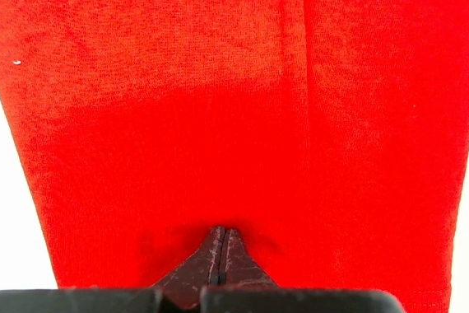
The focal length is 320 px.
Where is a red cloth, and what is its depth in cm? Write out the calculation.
Position in the image: (304, 124)
Edge pixels: (23, 166), (465, 166)
Apparent span = 465 - 23 = 442 px
Real span ≈ 18.4 cm
Distance from the camera = focal length · real span / apparent span = 320 · 18.4 / 442 = 13.3 cm
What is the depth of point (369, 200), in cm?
14.0
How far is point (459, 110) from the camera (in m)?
0.128
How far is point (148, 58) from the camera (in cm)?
12.2
